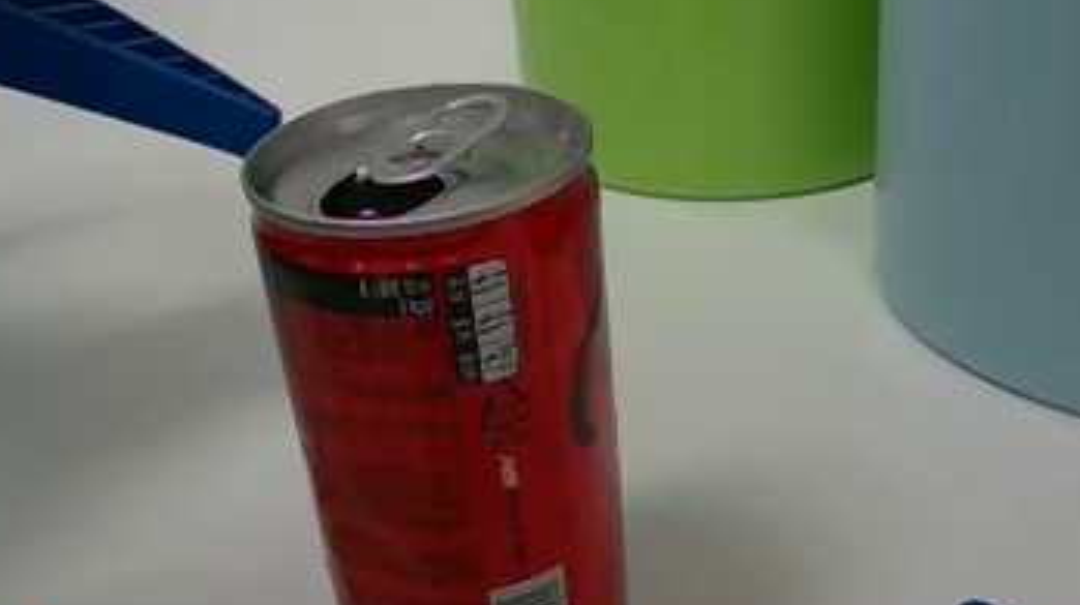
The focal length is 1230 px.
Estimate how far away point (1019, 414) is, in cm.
27.8
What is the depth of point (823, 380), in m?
0.298
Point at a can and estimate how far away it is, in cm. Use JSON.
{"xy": [436, 308], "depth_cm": 16.4}
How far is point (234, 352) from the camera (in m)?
0.339
